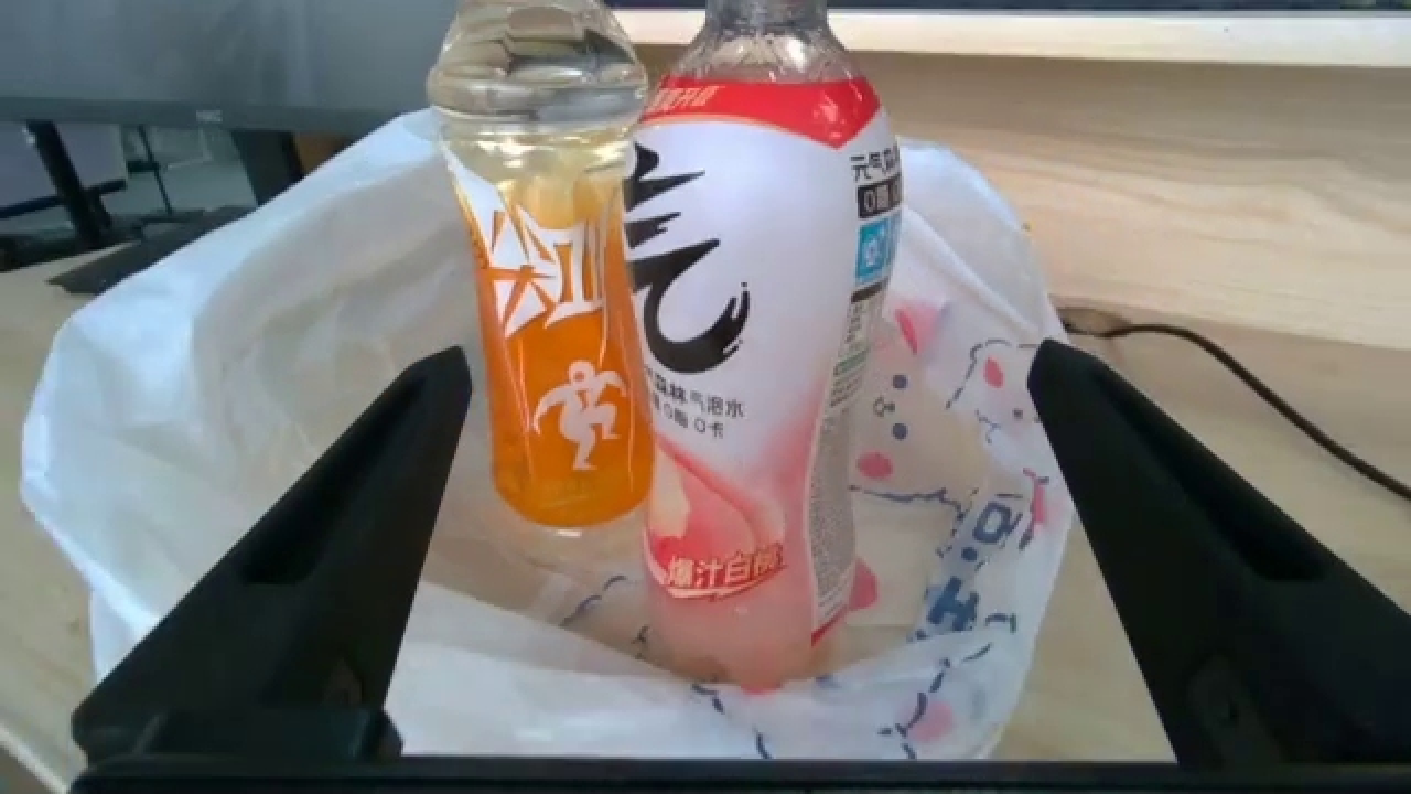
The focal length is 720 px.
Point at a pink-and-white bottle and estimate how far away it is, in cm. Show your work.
Pixel: (750, 351)
Endpoints: (647, 345), (871, 345)
Span in the image = 871 - 647 = 224 px
Actual span ≈ 5.2 cm
Depth = focal length · actual span / span in the image = 720 · 5.2 / 224 = 16.7 cm
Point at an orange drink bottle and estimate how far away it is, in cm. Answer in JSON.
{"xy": [543, 287], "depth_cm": 22.4}
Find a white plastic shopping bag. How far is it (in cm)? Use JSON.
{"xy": [199, 442], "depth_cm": 18.2}
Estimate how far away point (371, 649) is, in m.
0.082
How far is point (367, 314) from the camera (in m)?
0.246
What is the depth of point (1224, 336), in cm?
44.1
